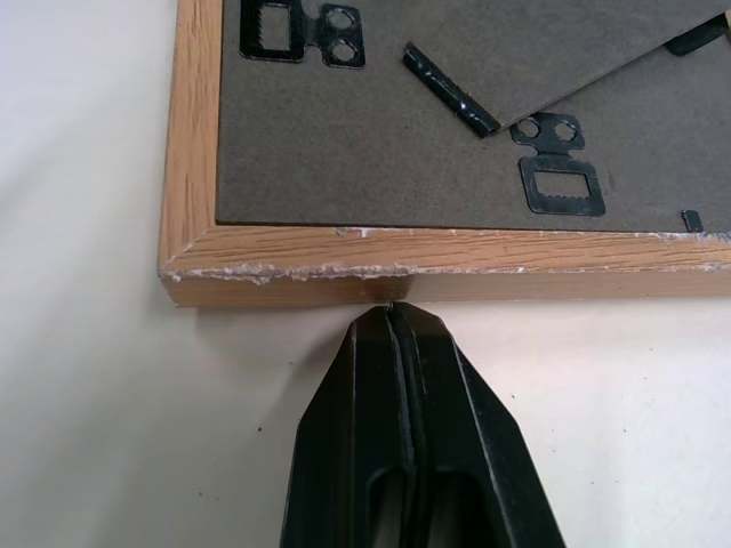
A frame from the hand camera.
The camera depth at point 342,246 is 8.0 centimetres.
Point 111,392 has a depth from the camera of 8.9 centimetres.
The distance from point 342,246 to point 488,152 is 4.2 centimetres.
The direct distance between point 369,41 and point 111,392 works out to 9.5 centimetres.
The z-distance from the camera to point 369,41 is 10.5 centimetres.
The range from the camera to point 488,152 is 9.8 centimetres.
Point 208,55 is at a depth of 9.3 centimetres.
